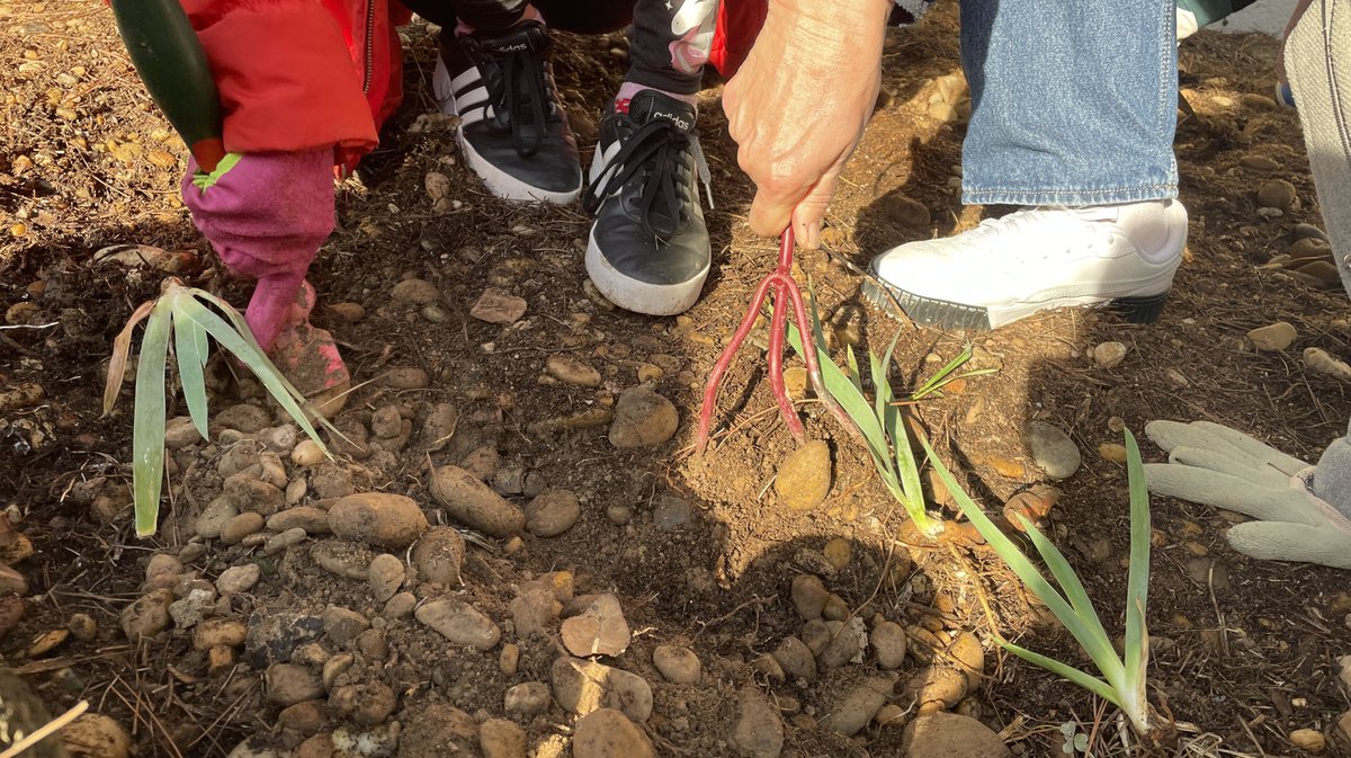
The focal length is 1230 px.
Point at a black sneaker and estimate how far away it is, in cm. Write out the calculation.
Pixel: (647, 208)
Opposite edges: (647, 89), (650, 313)
Span in pixels = sqrt((650 - 647)**2 + (313 - 89)**2) = 224 px
Actual span ~ 20.2 cm
Depth = focal length * actual span / span in pixels = 1230 * 20.2 / 224 = 110.9 cm
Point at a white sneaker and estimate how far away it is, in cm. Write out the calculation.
Pixel: (1040, 265)
Opposite edges: (873, 286), (1183, 243)
Span in pixels = sqrt((1183 - 873)**2 + (286 - 243)**2) = 313 px
Actual span ~ 28.0 cm
Depth = focal length * actual span / span in pixels = 1230 * 28.0 / 313 = 110.0 cm
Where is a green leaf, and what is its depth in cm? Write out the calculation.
Pixel: (1136, 570)
Opposite edges: (1128, 430), (1142, 703)
Span in pixels = sqrt((1142 - 1128)**2 + (703 - 430)**2) = 273 px
Actual span ~ 17.9 cm
Depth = focal length * actual span / span in pixels = 1230 * 17.9 / 273 = 80.6 cm
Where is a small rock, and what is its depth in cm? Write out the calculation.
Pixel: (600, 688)
Opposite edges: (549, 676), (651, 702)
Span in pixels = sqrt((651 - 549)**2 + (702 - 676)**2) = 105 px
Actual span ~ 6.6 cm
Depth = focal length * actual span / span in pixels = 1230 * 6.6 / 105 = 77.3 cm
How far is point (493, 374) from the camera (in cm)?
100.9
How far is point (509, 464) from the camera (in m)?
0.951
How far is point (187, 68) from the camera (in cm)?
82.6
